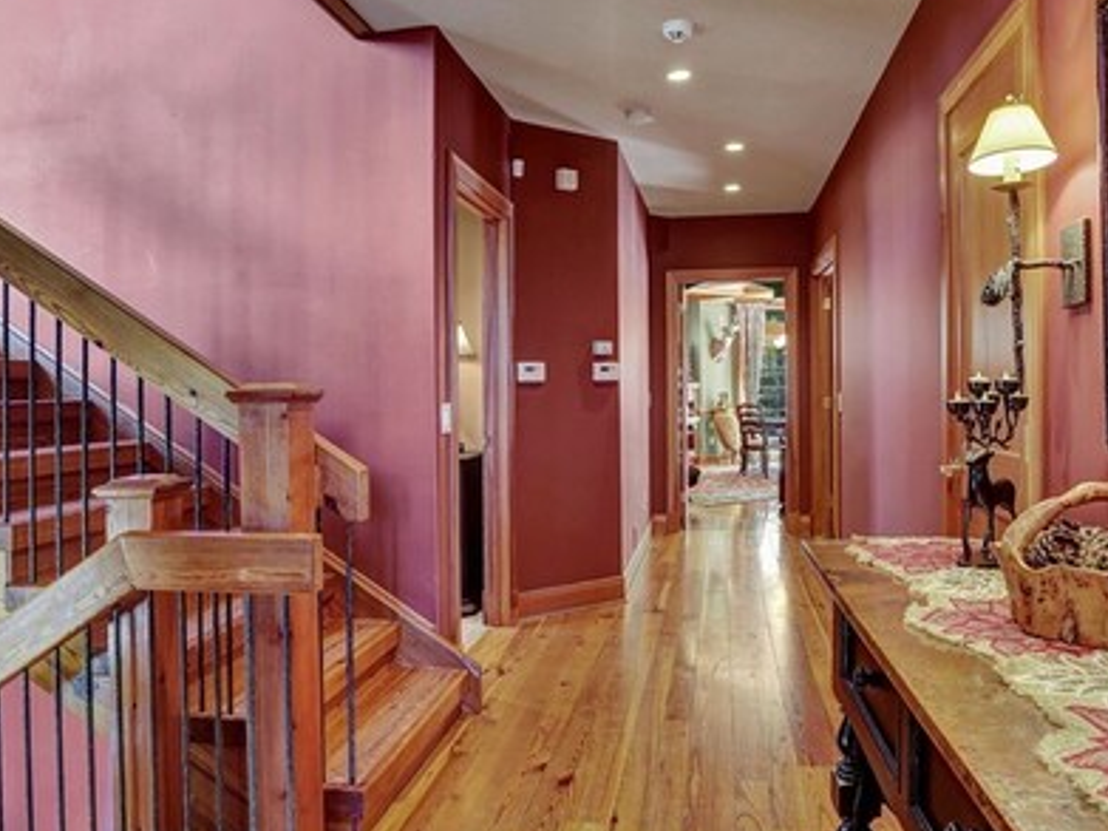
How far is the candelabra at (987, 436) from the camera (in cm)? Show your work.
Edge pixels: (986, 376), (993, 565)
Physical size ≈ 37.5 cm
Size in pixels = √((993 − 986)² + (565 − 376)²) = 189 px
Focal length ≈ 880 px
Distance from the camera = focal length × physical size / size in pixels = 880 × 37.5 / 189 = 174.6 cm
